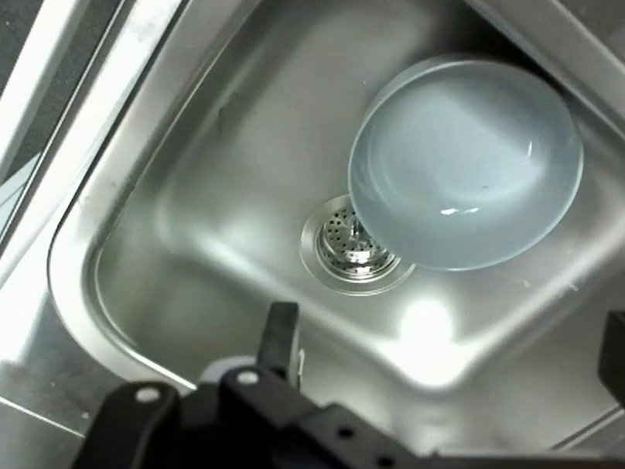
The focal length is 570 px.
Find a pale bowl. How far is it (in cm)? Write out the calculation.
Pixel: (462, 163)
Endpoints: (352, 146), (579, 184)
Apparent span = sqrt((579 - 352)^2 + (184 - 146)^2) = 230 px
Actual span ≈ 18.6 cm
Depth = focal length * actual span / apparent span = 570 * 18.6 / 230 = 46.1 cm
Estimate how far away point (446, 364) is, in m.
0.651
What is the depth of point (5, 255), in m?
0.415
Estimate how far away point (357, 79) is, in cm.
47.8
